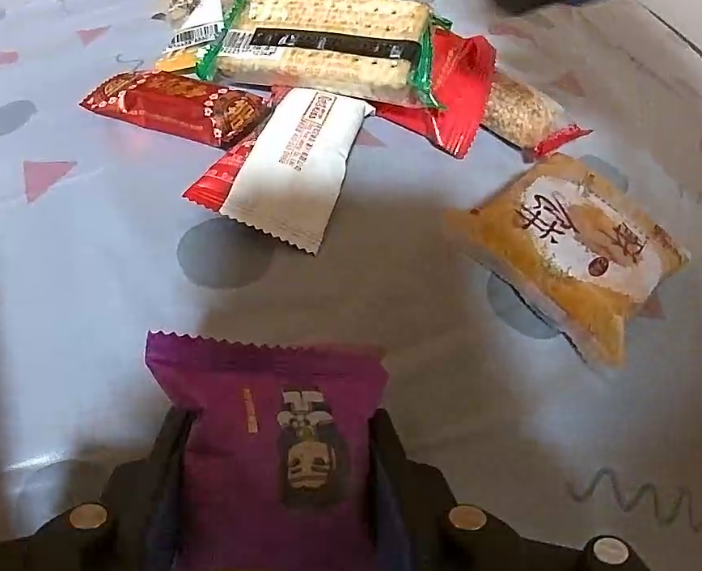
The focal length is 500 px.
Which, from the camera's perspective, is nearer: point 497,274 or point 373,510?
point 373,510

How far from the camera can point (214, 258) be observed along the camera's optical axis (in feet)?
0.506

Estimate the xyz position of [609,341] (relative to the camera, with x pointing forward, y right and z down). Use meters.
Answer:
(0.136, 0.079, 0.016)

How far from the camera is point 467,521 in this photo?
2.99 inches

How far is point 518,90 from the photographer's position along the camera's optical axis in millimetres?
207

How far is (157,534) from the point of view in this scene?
7.0cm

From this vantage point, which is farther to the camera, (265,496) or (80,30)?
(80,30)

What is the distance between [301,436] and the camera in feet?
0.324

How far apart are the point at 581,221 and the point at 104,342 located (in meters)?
0.156

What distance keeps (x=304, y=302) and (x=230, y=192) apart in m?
0.044

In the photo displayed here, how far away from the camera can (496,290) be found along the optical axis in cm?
16.3

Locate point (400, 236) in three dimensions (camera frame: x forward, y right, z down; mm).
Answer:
(172, 17, -17)

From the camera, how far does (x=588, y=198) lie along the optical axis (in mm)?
169

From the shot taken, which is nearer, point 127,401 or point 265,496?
point 265,496

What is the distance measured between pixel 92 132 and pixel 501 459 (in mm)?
198

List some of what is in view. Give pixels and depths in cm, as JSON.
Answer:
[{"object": "orange square packet", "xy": [571, 250], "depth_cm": 14.4}, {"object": "cracker bar", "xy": [328, 44], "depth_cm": 18.8}, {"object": "glossy purple snack packet", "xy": [280, 454], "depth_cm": 9.5}, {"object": "white sachet", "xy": [296, 165], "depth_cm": 16.9}]

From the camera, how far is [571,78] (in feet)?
0.915

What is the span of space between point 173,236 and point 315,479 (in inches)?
3.92
